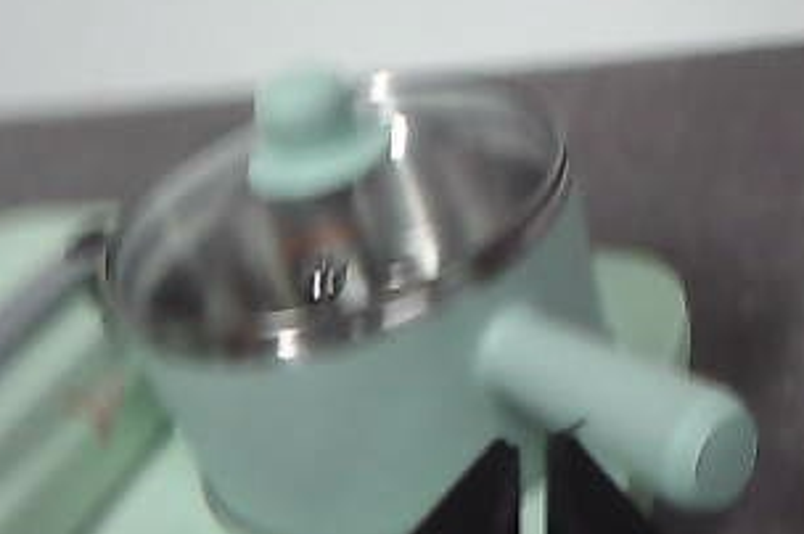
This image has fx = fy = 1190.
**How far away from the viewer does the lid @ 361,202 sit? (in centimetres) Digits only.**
36.8

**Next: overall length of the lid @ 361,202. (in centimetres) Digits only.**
15.5

